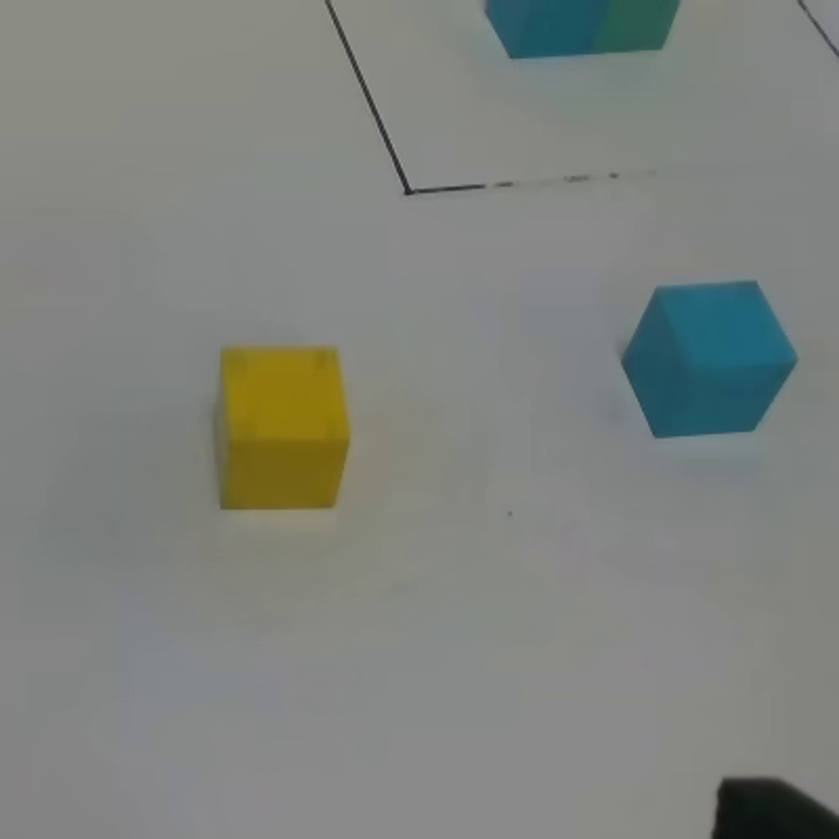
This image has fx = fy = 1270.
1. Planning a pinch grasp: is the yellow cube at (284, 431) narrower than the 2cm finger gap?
no
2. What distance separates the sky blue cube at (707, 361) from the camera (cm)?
44.7cm
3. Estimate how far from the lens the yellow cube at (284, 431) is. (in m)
0.411m
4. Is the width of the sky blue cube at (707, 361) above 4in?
no
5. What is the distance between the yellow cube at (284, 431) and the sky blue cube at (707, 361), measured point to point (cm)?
15.5cm
